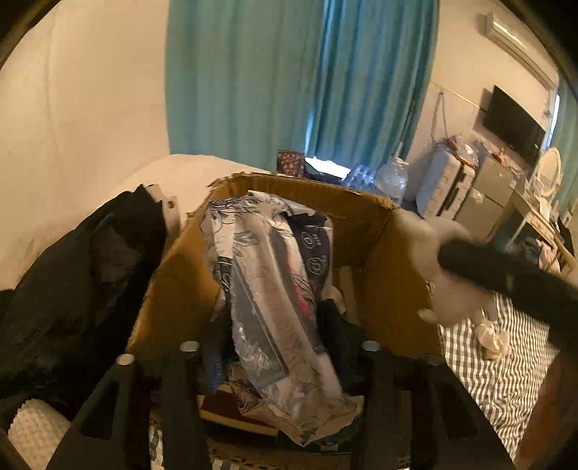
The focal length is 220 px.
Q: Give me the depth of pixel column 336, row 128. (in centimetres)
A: 177.3
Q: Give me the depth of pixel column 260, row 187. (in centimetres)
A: 25.9
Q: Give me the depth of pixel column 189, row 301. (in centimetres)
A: 19.4
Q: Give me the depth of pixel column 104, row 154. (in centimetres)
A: 34.9
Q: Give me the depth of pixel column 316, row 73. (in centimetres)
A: 143.3
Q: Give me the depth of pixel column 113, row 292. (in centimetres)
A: 23.7
